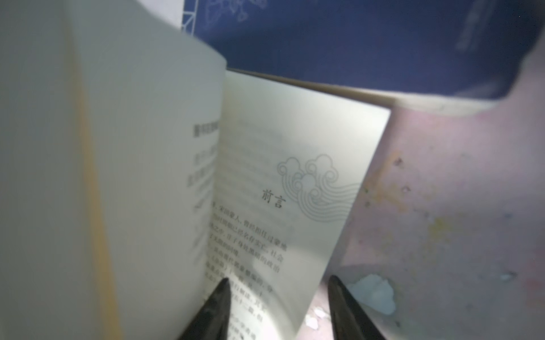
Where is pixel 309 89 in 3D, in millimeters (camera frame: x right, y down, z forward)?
(16, -34, 83)

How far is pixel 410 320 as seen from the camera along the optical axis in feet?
0.271

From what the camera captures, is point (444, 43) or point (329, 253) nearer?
point (444, 43)

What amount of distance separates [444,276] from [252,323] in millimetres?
100

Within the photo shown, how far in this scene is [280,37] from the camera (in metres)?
0.083

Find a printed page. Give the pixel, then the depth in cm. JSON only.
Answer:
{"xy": [280, 191], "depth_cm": 9.4}

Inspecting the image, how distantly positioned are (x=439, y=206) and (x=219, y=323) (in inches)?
3.76

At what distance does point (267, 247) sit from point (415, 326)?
0.236 feet

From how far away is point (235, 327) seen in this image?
0.119m

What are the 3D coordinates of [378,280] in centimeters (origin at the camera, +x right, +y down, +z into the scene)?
(4.8, 4.5, 8.6)

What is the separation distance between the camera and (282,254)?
0.099 m

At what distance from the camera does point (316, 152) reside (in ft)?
0.275

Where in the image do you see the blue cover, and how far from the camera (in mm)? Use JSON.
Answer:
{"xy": [354, 44], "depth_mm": 71}

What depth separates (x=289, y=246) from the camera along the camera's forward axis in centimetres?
9.7

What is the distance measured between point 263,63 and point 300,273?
9.8 centimetres

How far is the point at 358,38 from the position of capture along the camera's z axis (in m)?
0.070

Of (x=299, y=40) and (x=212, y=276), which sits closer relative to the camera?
(x=299, y=40)

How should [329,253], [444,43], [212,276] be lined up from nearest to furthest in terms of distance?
[444,43] → [329,253] → [212,276]

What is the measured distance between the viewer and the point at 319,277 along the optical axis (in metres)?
0.094
